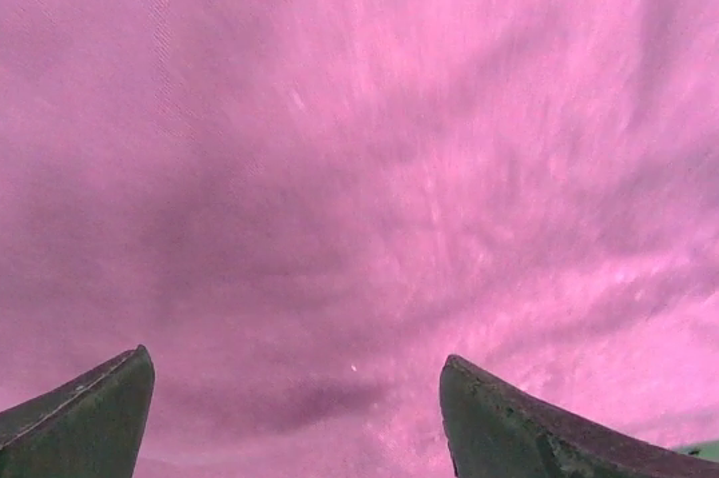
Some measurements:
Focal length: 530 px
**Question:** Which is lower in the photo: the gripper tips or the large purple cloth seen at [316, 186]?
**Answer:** the gripper tips

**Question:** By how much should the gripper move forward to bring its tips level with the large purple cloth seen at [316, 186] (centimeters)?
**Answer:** 4.0

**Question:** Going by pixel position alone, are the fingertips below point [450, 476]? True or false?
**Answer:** false

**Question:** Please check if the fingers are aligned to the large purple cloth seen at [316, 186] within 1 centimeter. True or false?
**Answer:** false

